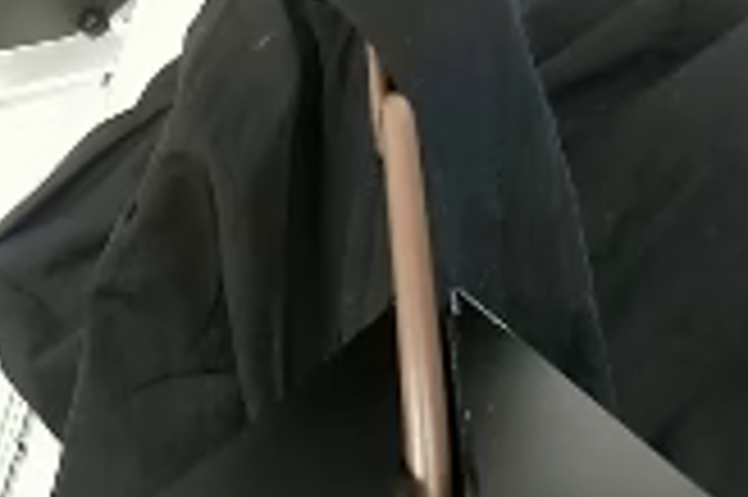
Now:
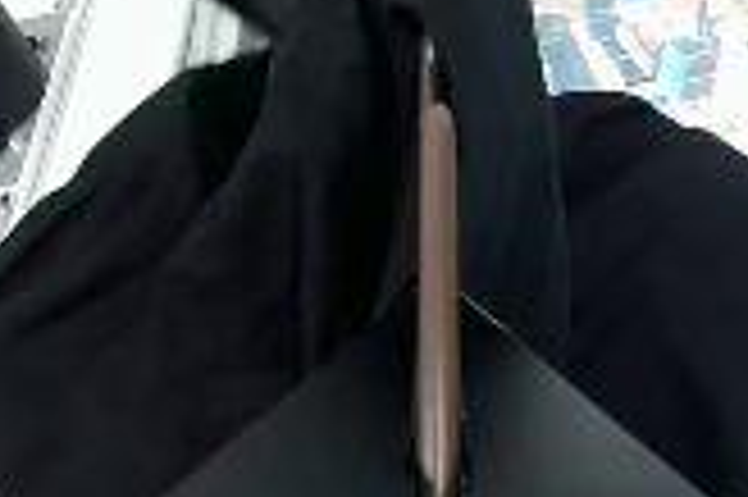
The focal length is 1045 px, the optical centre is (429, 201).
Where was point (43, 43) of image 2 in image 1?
out of view
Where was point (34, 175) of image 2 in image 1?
[133, 56]
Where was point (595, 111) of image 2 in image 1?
out of view
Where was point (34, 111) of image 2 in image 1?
out of view
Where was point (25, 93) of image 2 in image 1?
out of view
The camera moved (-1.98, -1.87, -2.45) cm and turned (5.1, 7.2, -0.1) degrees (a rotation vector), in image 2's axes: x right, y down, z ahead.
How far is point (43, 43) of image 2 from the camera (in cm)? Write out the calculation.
Same point in image 1: out of view, so can't triangulate
Estimated depth ≈ 80.7 cm
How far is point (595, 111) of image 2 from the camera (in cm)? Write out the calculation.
Same point in image 1: out of view, so can't triangulate
Estimated depth ≈ 52.4 cm
